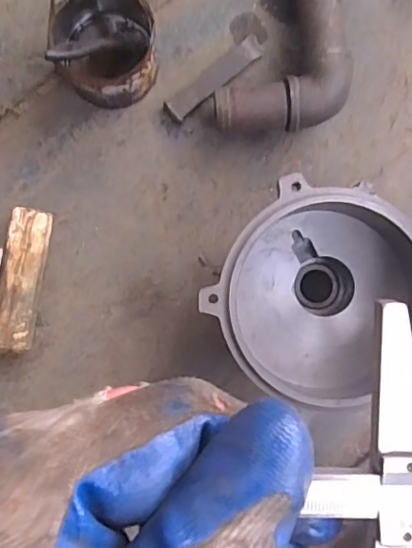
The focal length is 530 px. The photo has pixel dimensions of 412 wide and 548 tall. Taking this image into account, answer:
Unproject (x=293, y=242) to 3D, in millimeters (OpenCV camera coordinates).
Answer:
(85, -31, 519)

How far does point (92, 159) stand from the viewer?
579 millimetres

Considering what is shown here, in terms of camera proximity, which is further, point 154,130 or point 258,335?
point 154,130

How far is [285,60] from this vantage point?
0.582m

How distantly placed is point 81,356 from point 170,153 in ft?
0.790

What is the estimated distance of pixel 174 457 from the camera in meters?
0.133

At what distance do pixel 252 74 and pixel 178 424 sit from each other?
521 millimetres

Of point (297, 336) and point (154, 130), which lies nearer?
point (297, 336)

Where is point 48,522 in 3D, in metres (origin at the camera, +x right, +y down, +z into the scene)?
(-0.036, 0.057, 0.123)

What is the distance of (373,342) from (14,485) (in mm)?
442

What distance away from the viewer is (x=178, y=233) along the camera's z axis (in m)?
0.579

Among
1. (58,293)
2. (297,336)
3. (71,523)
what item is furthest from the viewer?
(58,293)

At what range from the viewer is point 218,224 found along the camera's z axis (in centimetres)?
58.1

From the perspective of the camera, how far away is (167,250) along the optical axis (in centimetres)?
57.9

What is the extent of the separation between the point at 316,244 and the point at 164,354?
199 mm

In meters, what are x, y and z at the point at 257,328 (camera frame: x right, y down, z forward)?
(0.050, 0.053, 0.519)

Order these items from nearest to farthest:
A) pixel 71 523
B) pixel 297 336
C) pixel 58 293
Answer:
pixel 71 523 → pixel 297 336 → pixel 58 293

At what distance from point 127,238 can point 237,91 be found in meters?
0.193

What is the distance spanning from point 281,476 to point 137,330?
0.461m

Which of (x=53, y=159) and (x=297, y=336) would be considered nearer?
(x=297, y=336)

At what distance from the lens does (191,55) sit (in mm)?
582

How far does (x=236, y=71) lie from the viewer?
57.8 centimetres

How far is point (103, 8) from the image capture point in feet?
1.681
